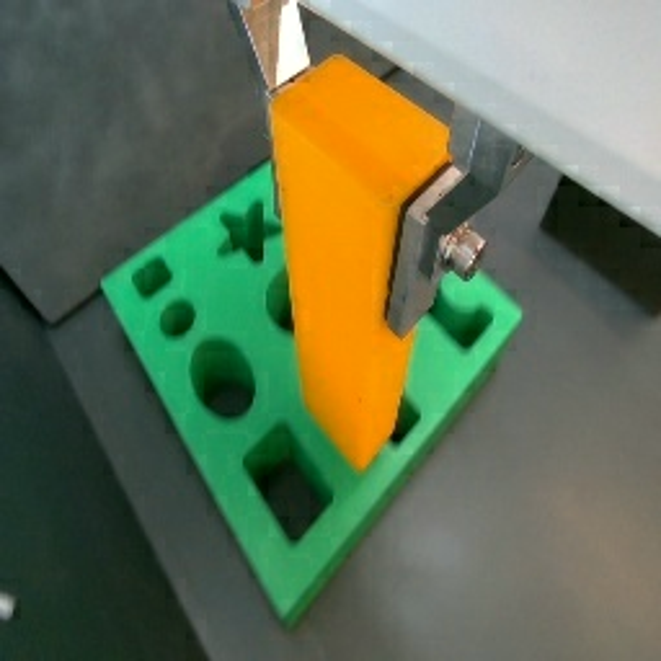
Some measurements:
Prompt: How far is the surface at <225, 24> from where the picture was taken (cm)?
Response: 41.2 cm.

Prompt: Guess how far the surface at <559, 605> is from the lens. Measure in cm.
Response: 26.4 cm.

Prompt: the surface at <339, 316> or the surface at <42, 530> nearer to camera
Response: The surface at <339, 316>.

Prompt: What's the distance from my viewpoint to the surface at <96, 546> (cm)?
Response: 23.1 cm.

